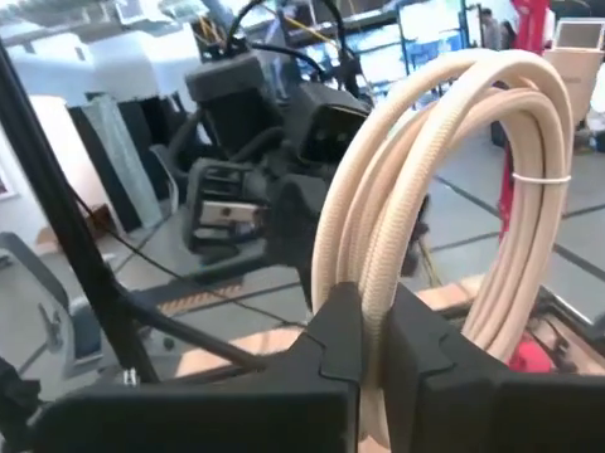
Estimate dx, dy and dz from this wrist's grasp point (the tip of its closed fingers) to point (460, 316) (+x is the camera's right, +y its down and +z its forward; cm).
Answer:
(28.3, 15.1, 64.6)

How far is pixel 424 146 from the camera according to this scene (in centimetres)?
9.0

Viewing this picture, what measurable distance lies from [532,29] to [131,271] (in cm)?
404.0

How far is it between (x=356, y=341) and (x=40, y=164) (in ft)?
2.08

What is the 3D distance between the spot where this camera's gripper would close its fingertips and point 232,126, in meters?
0.23

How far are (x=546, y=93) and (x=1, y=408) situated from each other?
89.7 cm

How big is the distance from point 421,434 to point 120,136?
17.584 ft

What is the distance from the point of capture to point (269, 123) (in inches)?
12.41

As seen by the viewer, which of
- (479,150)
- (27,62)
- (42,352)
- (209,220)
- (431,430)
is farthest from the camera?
(479,150)

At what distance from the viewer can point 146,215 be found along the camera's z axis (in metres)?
5.15

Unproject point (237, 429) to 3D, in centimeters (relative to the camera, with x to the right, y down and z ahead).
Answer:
(-0.6, 1.8, 3.6)

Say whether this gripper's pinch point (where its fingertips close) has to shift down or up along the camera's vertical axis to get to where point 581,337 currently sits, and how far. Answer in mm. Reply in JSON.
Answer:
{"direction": "down", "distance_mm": 161}

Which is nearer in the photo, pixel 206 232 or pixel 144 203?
pixel 206 232

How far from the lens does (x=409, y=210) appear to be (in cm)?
8.8

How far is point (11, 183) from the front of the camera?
16.355ft

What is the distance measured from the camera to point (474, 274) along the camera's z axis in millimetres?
2589

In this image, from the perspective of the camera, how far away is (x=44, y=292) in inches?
76.96

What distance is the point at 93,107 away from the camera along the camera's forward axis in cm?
467.2

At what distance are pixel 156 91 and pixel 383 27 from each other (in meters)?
2.79

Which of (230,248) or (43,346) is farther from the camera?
(43,346)

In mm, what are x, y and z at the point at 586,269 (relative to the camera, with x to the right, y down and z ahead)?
(1637, 250, 2247)

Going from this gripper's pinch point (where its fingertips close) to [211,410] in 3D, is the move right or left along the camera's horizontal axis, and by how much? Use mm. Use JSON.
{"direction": "left", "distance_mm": 24}

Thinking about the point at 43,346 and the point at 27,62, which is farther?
the point at 27,62

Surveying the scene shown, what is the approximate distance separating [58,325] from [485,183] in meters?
3.82

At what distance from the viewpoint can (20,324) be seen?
3432mm

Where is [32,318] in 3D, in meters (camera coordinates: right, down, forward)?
(-2.237, 0.769, 3.481)

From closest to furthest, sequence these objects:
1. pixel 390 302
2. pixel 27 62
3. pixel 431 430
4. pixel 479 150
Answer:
pixel 431 430
pixel 390 302
pixel 27 62
pixel 479 150
